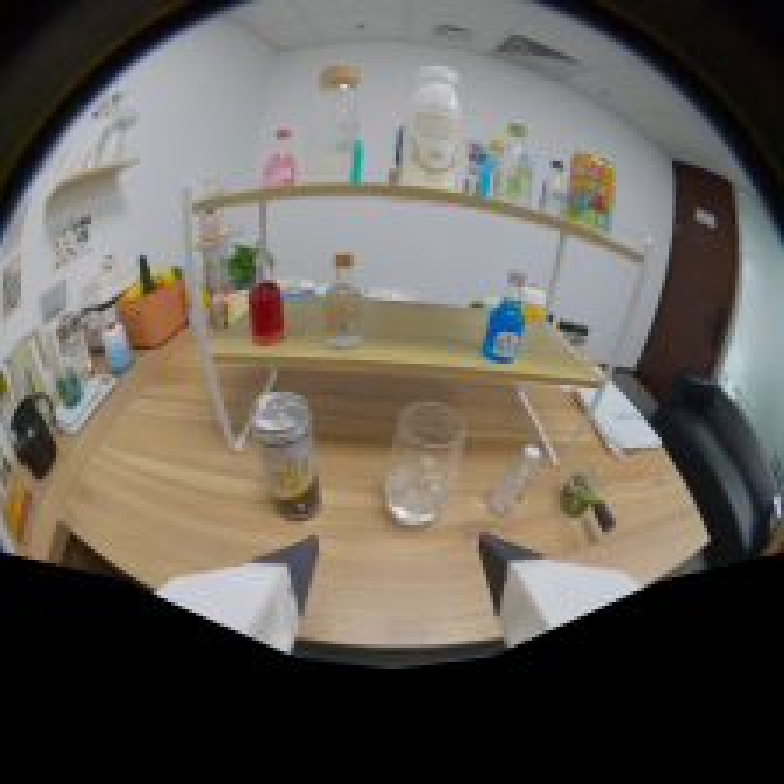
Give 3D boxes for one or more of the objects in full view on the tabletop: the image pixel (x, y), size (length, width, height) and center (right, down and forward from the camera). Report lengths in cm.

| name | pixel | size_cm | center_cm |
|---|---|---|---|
| silver beverage can | [281, 425] | [5.1, 4.8, 14.3] | [-9.9, 7.8, 28.8] |
| clear drinking glass | [421, 477] | [6.6, 6.5, 13.5] | [3.0, 8.5, 30.3] |

